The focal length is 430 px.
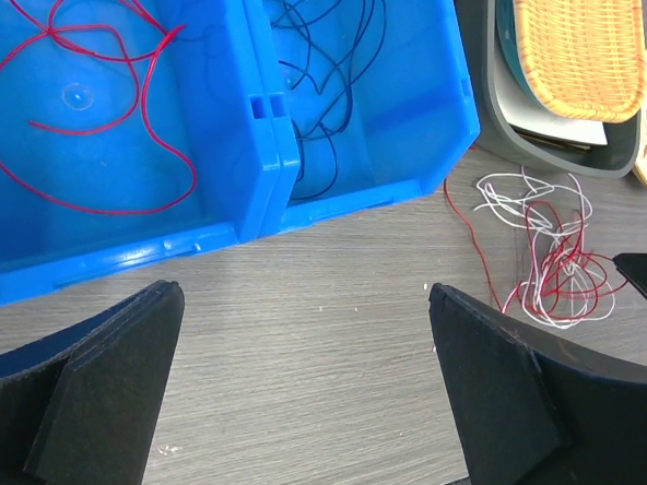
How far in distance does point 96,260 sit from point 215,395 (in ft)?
0.449

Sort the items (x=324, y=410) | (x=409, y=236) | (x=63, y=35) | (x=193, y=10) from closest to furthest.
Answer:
(x=193, y=10) < (x=63, y=35) < (x=324, y=410) < (x=409, y=236)

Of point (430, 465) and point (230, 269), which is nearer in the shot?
point (230, 269)

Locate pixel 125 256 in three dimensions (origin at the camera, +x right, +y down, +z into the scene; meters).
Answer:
(-0.107, 0.007, 0.229)

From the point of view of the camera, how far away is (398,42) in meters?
0.312

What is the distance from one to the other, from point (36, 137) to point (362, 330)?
275mm

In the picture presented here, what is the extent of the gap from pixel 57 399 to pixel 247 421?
263mm

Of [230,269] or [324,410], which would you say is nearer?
[230,269]

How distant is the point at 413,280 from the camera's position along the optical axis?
0.400 m

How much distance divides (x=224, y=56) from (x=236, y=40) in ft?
0.045

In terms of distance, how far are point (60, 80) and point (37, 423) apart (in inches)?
10.20

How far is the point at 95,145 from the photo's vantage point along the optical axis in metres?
0.269

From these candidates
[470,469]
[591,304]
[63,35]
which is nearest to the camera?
[470,469]

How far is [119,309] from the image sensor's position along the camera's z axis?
109mm

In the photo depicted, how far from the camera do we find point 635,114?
1.598 ft

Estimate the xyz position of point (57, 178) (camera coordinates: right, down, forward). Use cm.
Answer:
(-16.4, -3.9, 25.8)

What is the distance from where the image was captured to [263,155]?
21.0 cm

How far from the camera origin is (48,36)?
0.257 m

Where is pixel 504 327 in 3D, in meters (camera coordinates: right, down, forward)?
(0.041, 0.019, 0.099)

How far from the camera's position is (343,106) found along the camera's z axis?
362 mm

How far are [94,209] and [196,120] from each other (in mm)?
86

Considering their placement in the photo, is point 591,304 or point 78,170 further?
point 591,304

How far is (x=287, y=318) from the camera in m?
0.335
